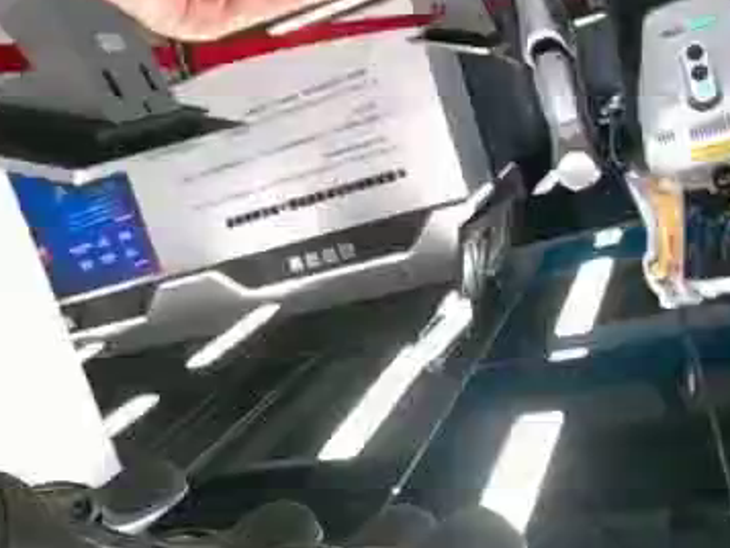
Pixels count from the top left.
> The spot at (649, 82) and the spot at (491, 375): which of them is farther from the lens?
Options: the spot at (491, 375) | the spot at (649, 82)
the spot at (491, 375)
> Compute the depth of the spot at (708, 158) in camera coordinates.
Options: 3.79 meters | 15.60 meters | 1.87 meters | 7.69 meters
1.87 meters
> Need depth of the spot at (612, 373) from the camera.
Options: 4.35 meters | 6.70 meters
4.35 meters
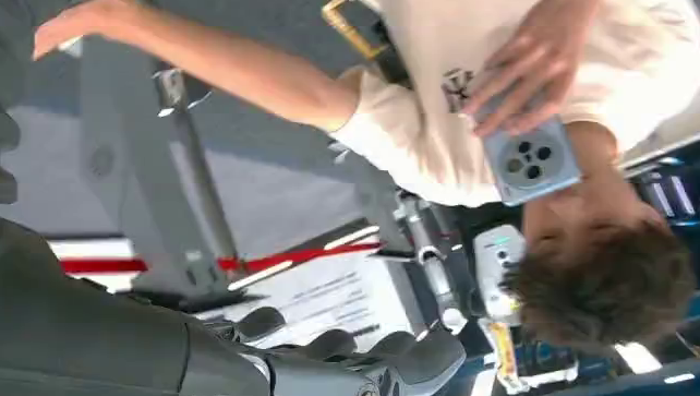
> The spot at (611, 395) and the spot at (350, 292): which of them is farther from the lens?
Options: the spot at (611, 395) | the spot at (350, 292)
the spot at (350, 292)
> Compute the depth of the spot at (412, 271) in camera coordinates.
Options: 32.52 meters | 16.24 meters | 8.11 meters | 65.10 meters
8.11 meters
> Need depth of the spot at (103, 55) from the camera.
Options: 2.53 meters | 1.41 meters | 0.79 meters | 4.52 meters
1.41 meters
